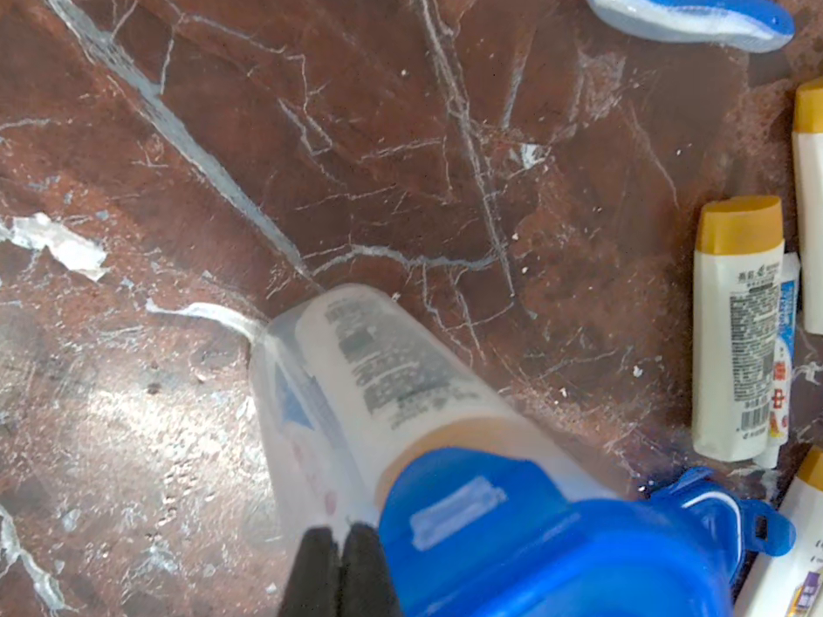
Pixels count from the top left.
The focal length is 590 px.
(1) Figure out the length of the bottle near <742, 240>. Report lengths in inches. Round it. Answer in a sentence.
Solution: The overall length of the bottle near <742, 240> works out to 5 in.
(2) Distance from camera: which is greater, the bottle near <742, 240> or the blue lid near <567, 611>? Answer in a sentence.
Solution: When the bottle near <742, 240> and the blue lid near <567, 611> are compared by camera distance, the farther is the bottle.
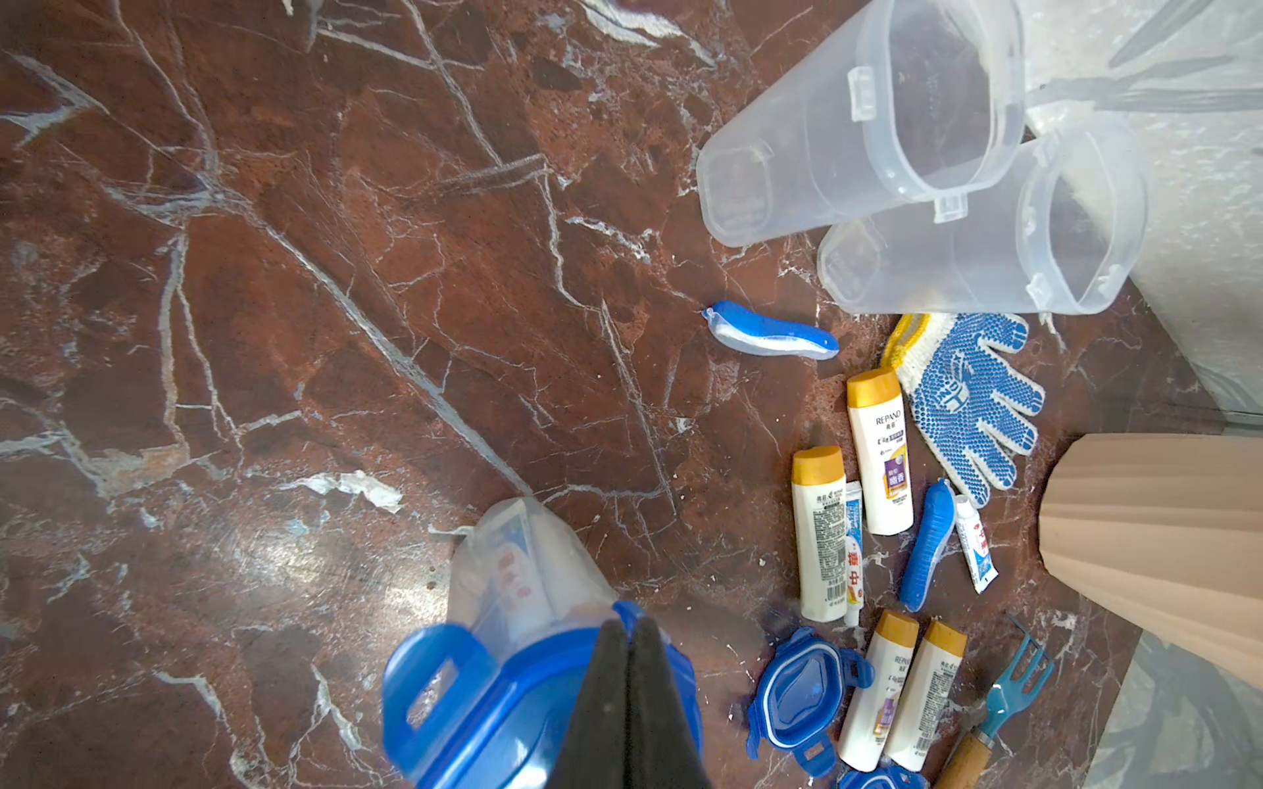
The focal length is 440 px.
(3) Distance from camera: which is greater, the bottle near <875, 396> or the glove near <971, 398>? Answer in a sentence.
Solution: When the bottle near <875, 396> and the glove near <971, 398> are compared by camera distance, the farther is the glove.
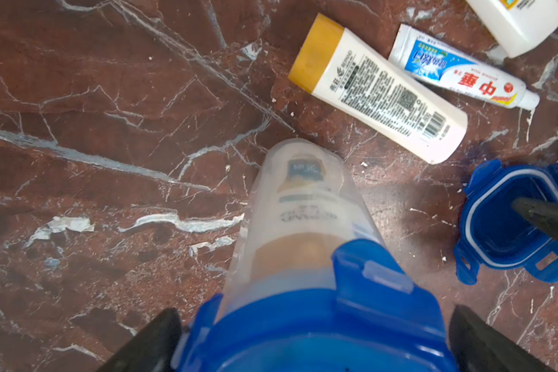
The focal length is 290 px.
(4) Distance from camera: which is greater, the marble near <104, 100> or the blue lid near <501, 241>? Answer in a sentence.
Solution: When the marble near <104, 100> and the blue lid near <501, 241> are compared by camera distance, the farther is the blue lid.
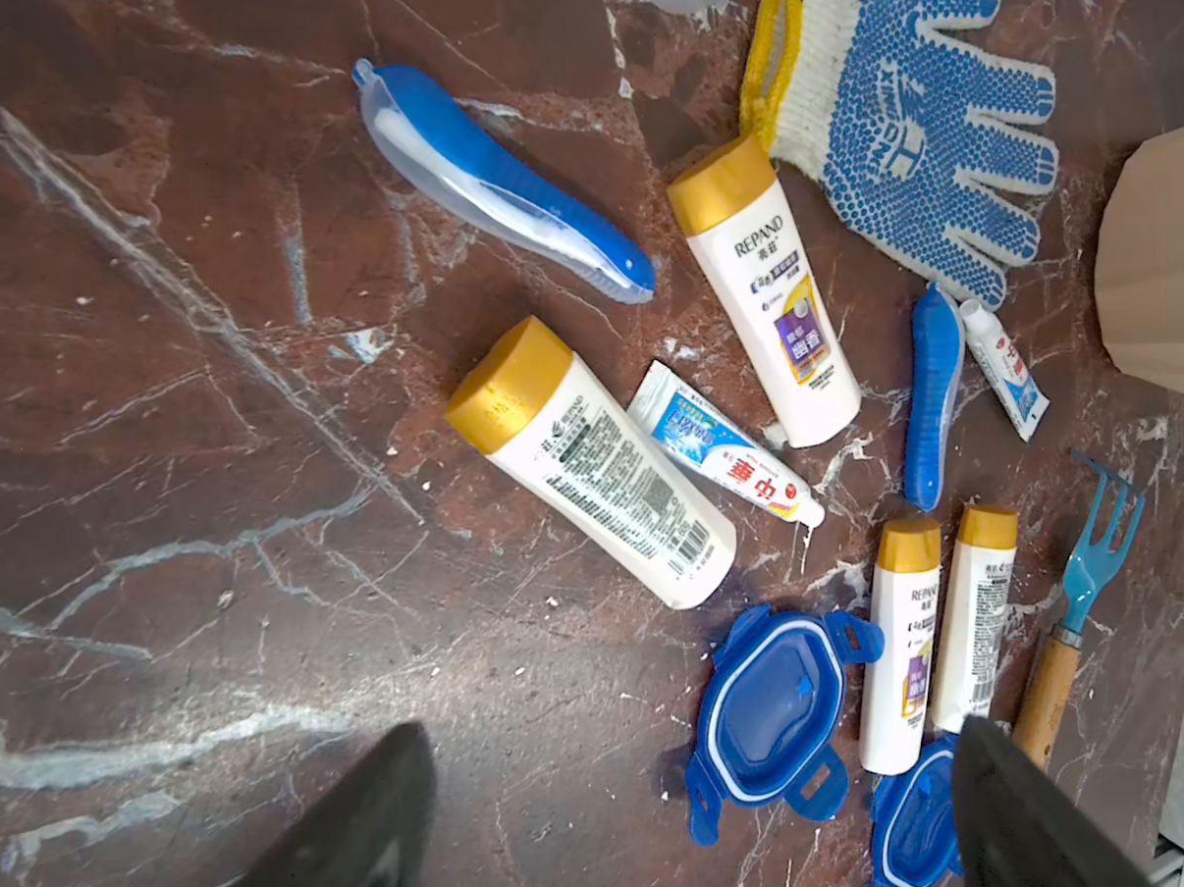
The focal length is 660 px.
(5) Distance from camera: which is greater, the white bottle near <730, 201> or the glove near <888, 107>? Answer in a sentence.
Solution: When the white bottle near <730, 201> and the glove near <888, 107> are compared by camera distance, the farther is the glove.
